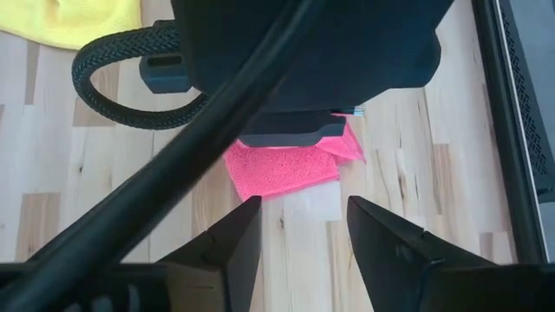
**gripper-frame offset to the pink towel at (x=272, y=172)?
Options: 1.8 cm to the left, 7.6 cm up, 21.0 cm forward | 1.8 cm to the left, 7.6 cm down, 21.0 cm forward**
1.8 cm to the left, 7.6 cm down, 21.0 cm forward

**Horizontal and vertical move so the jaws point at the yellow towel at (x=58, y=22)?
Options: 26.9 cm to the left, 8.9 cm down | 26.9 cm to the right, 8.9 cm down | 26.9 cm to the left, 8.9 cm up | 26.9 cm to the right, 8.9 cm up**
26.9 cm to the left, 8.9 cm up

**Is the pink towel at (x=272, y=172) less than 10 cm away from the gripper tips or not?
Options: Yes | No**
No

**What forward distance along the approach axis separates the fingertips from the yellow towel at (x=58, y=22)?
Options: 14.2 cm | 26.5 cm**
26.5 cm

